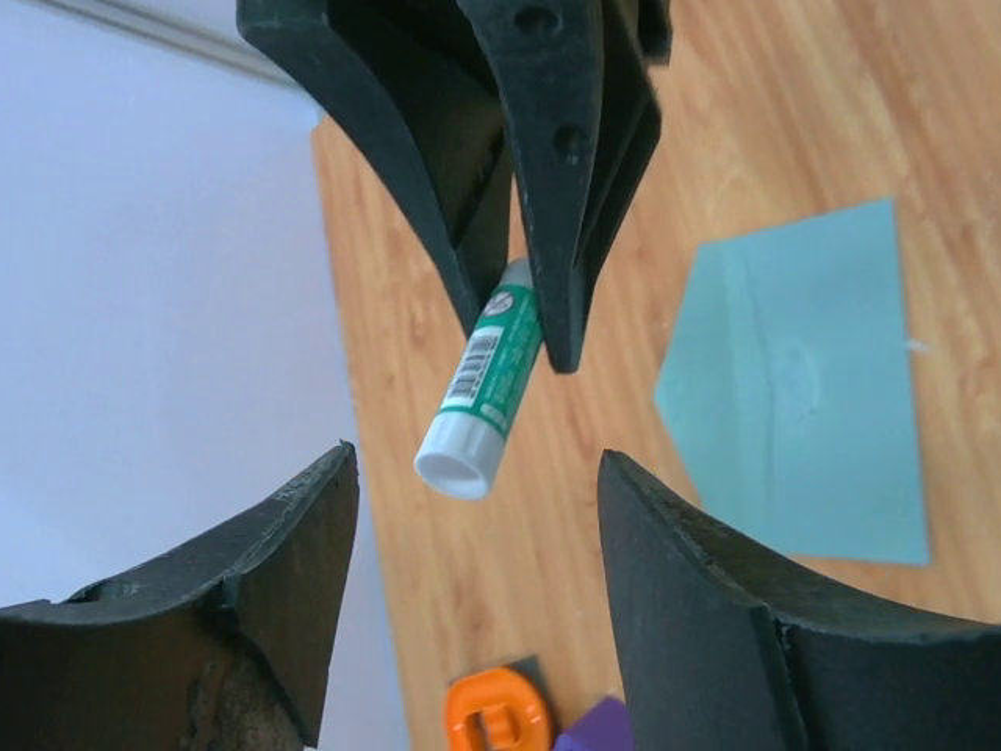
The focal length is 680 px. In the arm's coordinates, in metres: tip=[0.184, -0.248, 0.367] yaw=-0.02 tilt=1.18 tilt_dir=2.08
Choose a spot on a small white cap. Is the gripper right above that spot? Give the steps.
Small white cap: pixel (460, 452)
Going straight down, the gripper lands at: (958, 434)
Gap right in the image ~ -0.009 m
Gap up in the image ~ 0.001 m
Image right, in the arm's axes = (cos(yaw), sin(yaw)) = (cos(-0.02), sin(-0.02)) = (1.000, -0.020)
Image up, in the arm's axes = (-sin(yaw), cos(yaw)) = (0.020, 1.000)
Move = gap right * image right + gap up * image up = -0.009 * (1.000, -0.020) + 0.001 * (0.020, 1.000) = (-0.009, 0.001) m
Target = tip + move = (0.184, -0.248) + (-0.009, 0.001) = (0.175, -0.247) m
Length of the move = sqrt((-0.009)**2 + 0.001**2) = 0.009 m
Lined up (within 0.02 m)? 0.009 < 0.02, so yes
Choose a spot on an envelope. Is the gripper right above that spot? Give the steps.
Envelope: pixel (782, 384)
Going straight down, the gripper lands at: (958, 434)
Gap right in the image ~ -0.100 m
Gap up in the image ~ 0.030 m
Image right, in the arm's axes = (cos(yaw), sin(yaw)) = (cos(-0.02), sin(-0.02)) = (1.000, -0.020)
Image up, in the arm's axes = (-sin(yaw), cos(yaw)) = (0.020, 1.000)
Move = gap right * image right + gap up * image up = -0.100 * (1.000, -0.020) + 0.030 * (0.020, 1.000) = (-0.099, 0.032) m
Target = tip + move = (0.184, -0.248) + (-0.099, 0.032) = (0.085, -0.216) m
Length of the move = sqrt((-0.099)**2 + 0.032**2) = 0.104 m
Lined up (within 0.02 m)? 0.104 >= 0.02, so no
